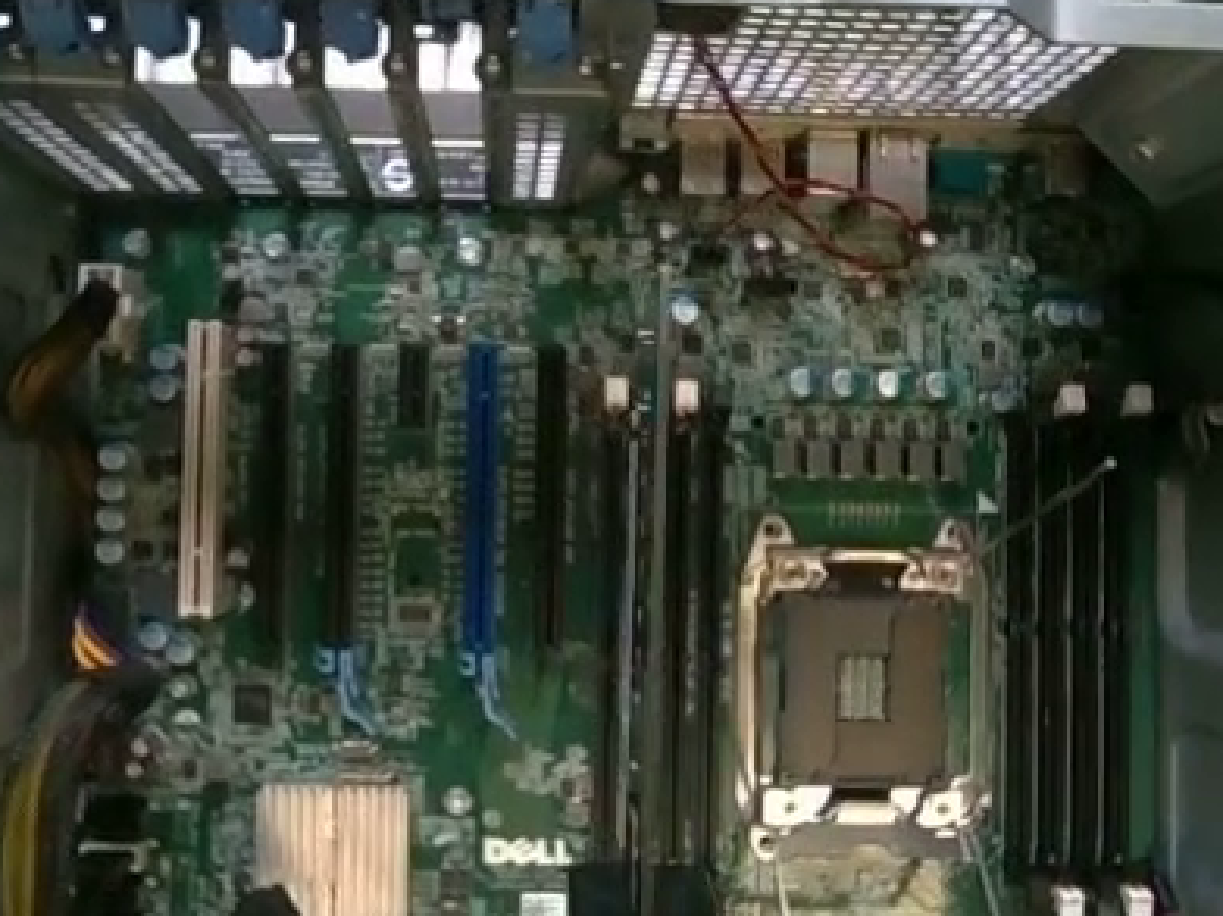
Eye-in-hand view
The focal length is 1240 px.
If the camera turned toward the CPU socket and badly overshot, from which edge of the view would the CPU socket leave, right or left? left
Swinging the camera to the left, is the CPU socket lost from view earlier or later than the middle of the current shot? earlier
